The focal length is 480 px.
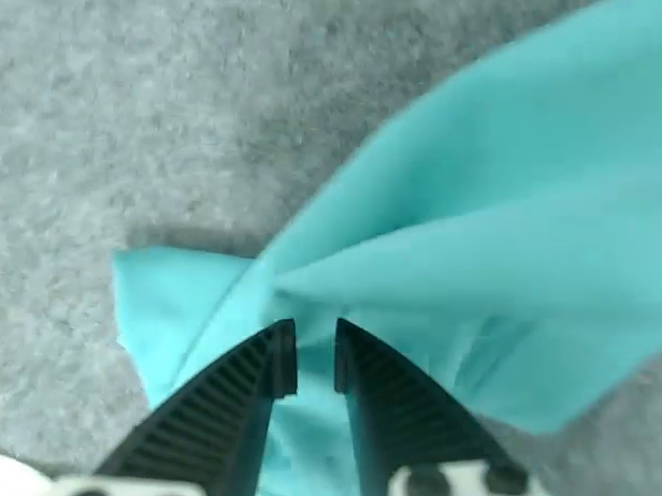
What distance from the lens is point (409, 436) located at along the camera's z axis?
0.292 ft

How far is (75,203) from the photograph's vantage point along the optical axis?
0.600 ft

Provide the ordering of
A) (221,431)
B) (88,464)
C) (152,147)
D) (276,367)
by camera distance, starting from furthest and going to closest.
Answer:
1. (88,464)
2. (152,147)
3. (276,367)
4. (221,431)

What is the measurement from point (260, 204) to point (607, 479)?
16.6cm

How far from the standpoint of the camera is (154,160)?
178 millimetres

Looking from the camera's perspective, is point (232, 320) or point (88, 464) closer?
point (232, 320)

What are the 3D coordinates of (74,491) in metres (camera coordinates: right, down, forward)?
(-0.037, 0.036, 0.070)

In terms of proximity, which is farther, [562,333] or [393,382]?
[562,333]

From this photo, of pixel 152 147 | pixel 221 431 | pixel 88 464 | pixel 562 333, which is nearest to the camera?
pixel 221 431

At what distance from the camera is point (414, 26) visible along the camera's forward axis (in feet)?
0.542

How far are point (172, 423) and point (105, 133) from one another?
12.7 cm

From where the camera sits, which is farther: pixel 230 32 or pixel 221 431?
pixel 230 32

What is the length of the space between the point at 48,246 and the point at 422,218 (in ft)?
0.465

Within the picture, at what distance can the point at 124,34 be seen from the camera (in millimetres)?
173

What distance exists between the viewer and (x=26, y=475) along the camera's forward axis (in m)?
0.193

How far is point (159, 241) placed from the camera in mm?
183

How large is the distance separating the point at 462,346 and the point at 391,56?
0.100m

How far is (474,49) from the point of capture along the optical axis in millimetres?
165

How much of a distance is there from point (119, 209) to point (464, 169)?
125 millimetres

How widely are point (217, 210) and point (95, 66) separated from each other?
0.222 ft

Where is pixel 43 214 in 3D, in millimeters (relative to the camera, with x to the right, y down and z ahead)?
(-110, -13, 184)

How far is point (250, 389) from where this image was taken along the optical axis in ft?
0.338

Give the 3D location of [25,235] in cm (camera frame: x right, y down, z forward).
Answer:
(-11.8, -0.5, 18.6)
